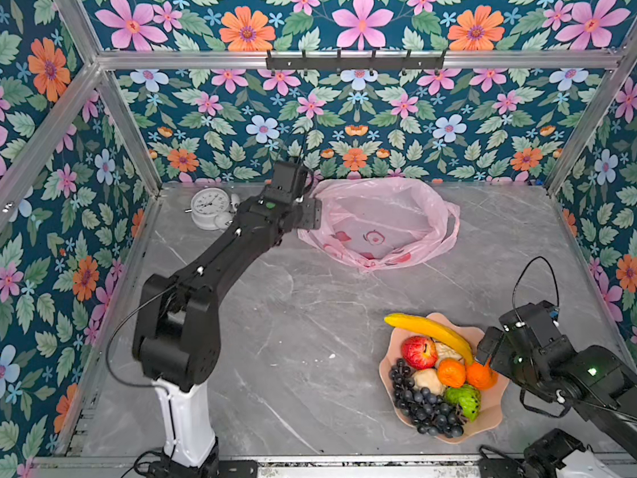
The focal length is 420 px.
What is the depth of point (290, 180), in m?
0.722
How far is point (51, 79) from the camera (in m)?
0.834
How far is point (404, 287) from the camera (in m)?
1.010
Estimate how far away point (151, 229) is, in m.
1.160
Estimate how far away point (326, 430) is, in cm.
81.8
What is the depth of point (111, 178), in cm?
106.4
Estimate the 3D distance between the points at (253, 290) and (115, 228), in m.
0.407
